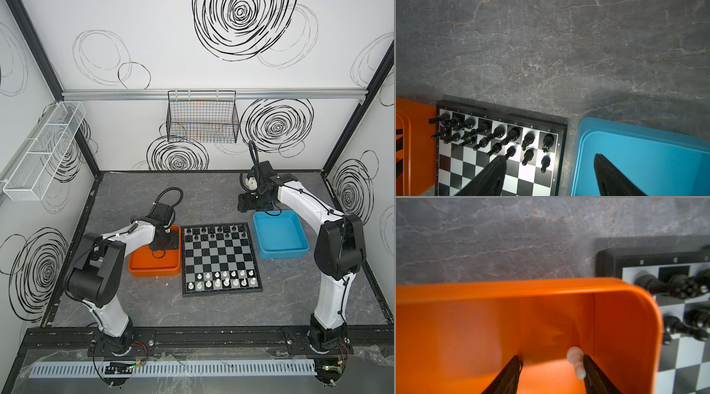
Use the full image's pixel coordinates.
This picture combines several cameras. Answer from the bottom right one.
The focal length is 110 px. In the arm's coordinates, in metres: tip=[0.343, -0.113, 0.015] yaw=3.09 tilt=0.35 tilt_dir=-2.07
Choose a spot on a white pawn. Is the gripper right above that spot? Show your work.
White pawn: at (575, 361)
Spot straight below the gripper: (549, 355)
Gap right in the image ≈ 0.019 m
Gap up in the image ≈ 0.002 m
Image right, in the arm's axes = (cos(yaw), sin(yaw)) = (cos(3.09), sin(3.09)) = (-0.999, 0.052)
Image up, in the arm's axes = (-sin(yaw), cos(yaw)) = (-0.052, -0.999)
Move = gap right × image right + gap up × image up = 0.019 × (-0.999, 0.052) + 0.002 × (-0.052, -0.999) = (-0.019, -0.001) m
Goal = tip + move = (0.343, -0.113) + (-0.019, -0.001) = (0.324, -0.114) m
Length of the move = √((-0.019)² + (-0.001)²) = 0.019 m
Lined up (within 0.02 m)? 0.019 < 0.02, so yes
